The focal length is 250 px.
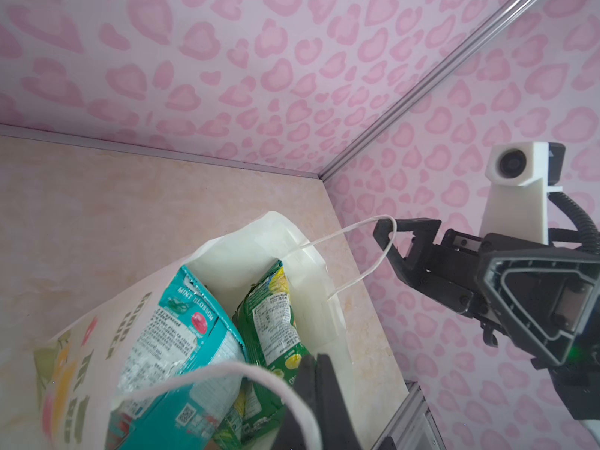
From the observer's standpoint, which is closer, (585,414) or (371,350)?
(585,414)

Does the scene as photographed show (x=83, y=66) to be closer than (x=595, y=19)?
Yes

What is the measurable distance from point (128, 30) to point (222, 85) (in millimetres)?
158

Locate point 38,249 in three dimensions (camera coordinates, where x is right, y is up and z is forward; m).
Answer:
(-0.361, -0.032, 0.368)

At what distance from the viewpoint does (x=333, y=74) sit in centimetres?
57.9

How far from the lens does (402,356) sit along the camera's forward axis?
0.816 meters

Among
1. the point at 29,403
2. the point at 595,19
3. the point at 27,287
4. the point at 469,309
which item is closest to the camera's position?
the point at 469,309

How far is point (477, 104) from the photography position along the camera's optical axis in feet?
2.088

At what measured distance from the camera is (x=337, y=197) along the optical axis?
0.958 meters

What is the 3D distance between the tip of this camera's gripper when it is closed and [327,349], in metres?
0.164

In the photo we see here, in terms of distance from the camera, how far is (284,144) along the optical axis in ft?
2.410

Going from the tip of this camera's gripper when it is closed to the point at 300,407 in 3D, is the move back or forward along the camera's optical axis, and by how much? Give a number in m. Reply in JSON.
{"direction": "back", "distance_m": 0.027}

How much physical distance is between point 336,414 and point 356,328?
2.298 ft

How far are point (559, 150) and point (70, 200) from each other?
60.7 cm

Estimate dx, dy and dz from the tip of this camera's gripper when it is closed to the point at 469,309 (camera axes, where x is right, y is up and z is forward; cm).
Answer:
(13.5, -1.4, 10.5)

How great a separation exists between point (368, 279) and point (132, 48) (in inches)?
32.33

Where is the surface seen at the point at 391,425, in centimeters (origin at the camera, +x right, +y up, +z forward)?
(23.5, -47.9, 63.0)

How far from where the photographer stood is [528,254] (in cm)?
13.5

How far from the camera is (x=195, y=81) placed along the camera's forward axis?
47.8 centimetres

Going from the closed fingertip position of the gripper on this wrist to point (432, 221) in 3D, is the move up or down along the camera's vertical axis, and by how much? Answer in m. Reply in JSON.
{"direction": "up", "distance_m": 0.054}

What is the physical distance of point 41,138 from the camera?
0.435m

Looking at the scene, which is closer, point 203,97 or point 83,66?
point 83,66

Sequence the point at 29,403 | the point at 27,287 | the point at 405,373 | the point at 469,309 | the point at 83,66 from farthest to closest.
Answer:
the point at 405,373 > the point at 83,66 > the point at 27,287 > the point at 29,403 > the point at 469,309

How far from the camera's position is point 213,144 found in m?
0.632

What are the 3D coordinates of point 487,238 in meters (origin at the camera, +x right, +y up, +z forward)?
(0.156, -0.011, 0.200)

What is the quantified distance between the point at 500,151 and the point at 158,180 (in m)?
0.554

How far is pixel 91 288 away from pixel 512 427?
97.5cm
